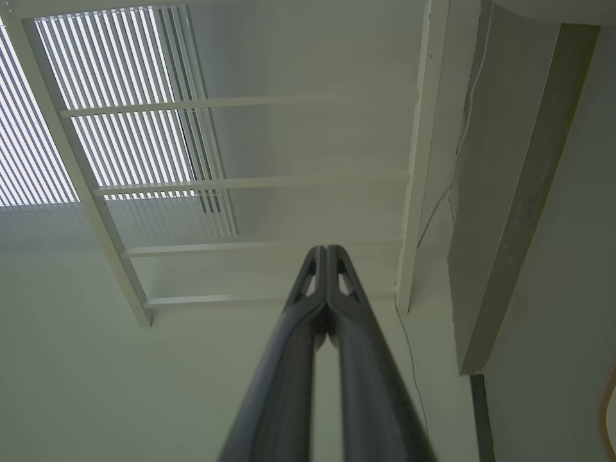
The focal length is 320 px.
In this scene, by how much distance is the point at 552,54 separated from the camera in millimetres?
519

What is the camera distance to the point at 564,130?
546mm

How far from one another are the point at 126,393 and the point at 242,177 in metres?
0.79

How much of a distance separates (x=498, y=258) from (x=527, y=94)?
0.36 meters

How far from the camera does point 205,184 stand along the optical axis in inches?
35.03

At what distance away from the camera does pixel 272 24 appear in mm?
735

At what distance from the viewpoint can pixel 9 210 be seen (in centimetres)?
108.2

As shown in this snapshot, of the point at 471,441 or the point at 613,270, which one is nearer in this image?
the point at 613,270

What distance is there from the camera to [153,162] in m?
0.88

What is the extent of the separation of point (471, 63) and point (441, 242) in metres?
0.56

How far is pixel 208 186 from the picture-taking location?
896 mm

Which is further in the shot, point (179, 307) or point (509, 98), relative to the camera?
point (179, 307)

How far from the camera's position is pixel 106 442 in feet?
3.16

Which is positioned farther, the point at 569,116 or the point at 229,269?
the point at 229,269

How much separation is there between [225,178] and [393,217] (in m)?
0.55

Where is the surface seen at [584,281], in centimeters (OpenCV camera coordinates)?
(48.2, 8.8, 52.4)

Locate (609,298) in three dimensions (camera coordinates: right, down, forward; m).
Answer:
(0.481, 0.107, 0.475)

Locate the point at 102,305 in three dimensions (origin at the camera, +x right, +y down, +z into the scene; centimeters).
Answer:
(-70.7, 25.6, 108.9)

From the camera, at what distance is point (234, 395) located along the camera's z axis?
3.253ft

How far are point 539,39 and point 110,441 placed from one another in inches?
58.46

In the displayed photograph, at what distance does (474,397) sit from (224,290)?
871mm
